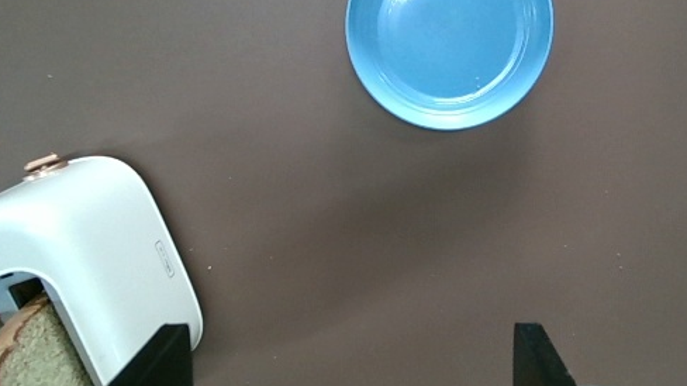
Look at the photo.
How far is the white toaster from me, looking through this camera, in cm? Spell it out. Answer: forty-one centimetres
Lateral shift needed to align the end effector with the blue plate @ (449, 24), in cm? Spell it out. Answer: right by seven centimetres
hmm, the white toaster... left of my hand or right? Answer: left
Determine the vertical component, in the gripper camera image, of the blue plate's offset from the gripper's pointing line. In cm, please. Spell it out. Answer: up by thirteen centimetres
